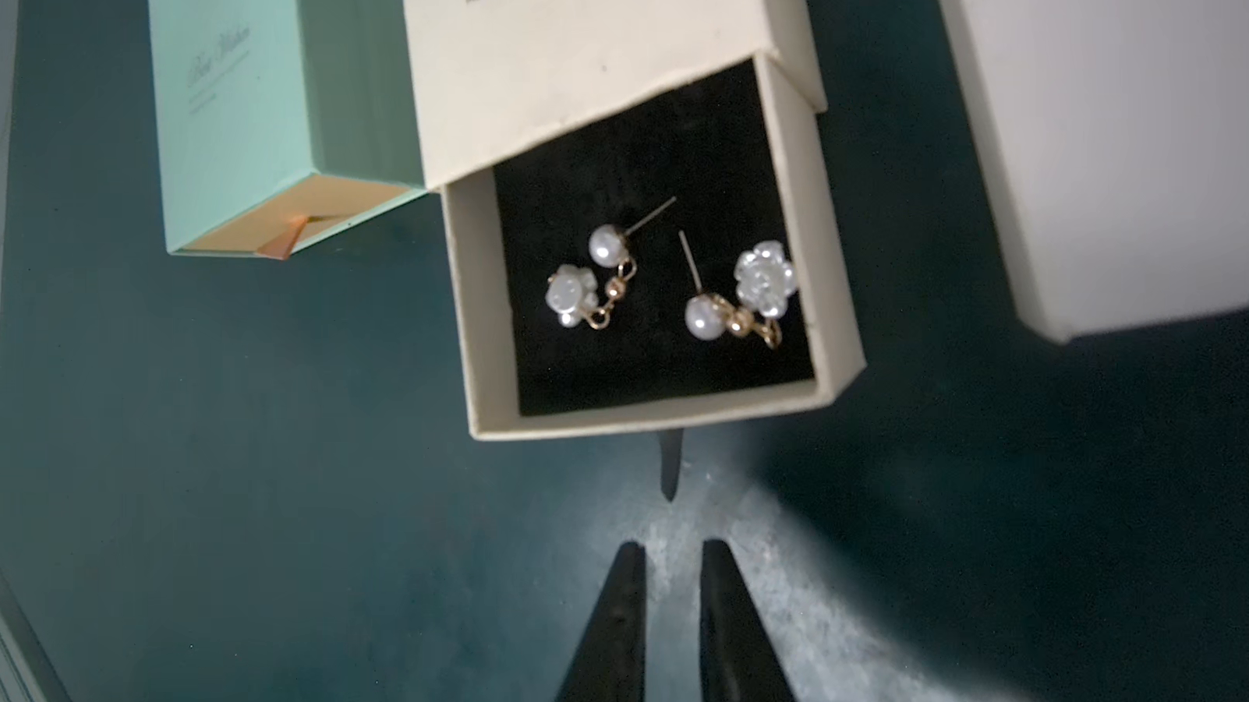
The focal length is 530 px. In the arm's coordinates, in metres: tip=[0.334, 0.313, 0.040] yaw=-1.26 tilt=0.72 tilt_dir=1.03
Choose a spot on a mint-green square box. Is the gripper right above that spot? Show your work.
Mint-green square box: pixel (275, 2)
Spot straight below the gripper: (737, 526)
Gap right in the picture: about -0.122 m
Gap up in the picture: about 0.127 m
Picture right, in the arm's axes = (cos(yaw), sin(yaw)) = (cos(-1.26), sin(-1.26)) = (0.306, -0.952)
Picture up, in the arm's axes = (-sin(yaw), cos(yaw)) = (0.952, 0.306)
Move = gap right * picture right + gap up * picture up = -0.122 * (0.306, -0.952) + 0.127 * (0.952, 0.306) = (0.084, 0.155) m
Goal = tip + move = (0.334, 0.313) + (0.084, 0.155) = (0.418, 0.468) m
Length of the move = sqrt(0.084^2 + 0.155^2) = 0.176 m
Lined up (within 0.02 m)? 0.176 >= 0.02, so no
